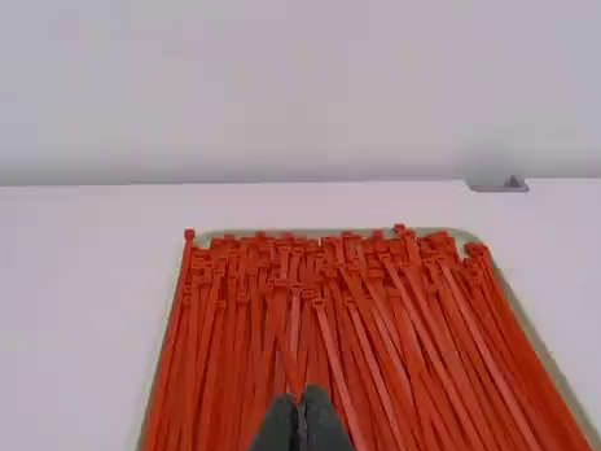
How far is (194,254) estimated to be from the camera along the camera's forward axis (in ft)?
1.398

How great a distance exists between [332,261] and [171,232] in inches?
6.18

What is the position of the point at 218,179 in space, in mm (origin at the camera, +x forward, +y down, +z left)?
(588, -53, 96)

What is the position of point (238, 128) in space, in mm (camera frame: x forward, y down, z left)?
(558, -106, 68)

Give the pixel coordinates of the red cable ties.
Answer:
[390,344]

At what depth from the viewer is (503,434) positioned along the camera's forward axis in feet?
0.945

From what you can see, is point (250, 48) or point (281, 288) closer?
point (281, 288)

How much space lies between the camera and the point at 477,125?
1.866 ft

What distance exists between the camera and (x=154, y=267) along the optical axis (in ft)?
1.395

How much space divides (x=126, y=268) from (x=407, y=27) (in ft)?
1.170

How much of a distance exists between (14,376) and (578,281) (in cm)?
43.3

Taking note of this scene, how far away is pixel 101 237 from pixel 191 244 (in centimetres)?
9.4

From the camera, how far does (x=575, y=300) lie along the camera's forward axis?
402 millimetres

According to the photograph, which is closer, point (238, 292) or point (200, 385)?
point (200, 385)

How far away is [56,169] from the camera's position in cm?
57.0

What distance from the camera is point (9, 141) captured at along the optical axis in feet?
1.806

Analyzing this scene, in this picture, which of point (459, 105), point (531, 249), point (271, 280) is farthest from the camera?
point (459, 105)

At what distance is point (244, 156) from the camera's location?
574mm
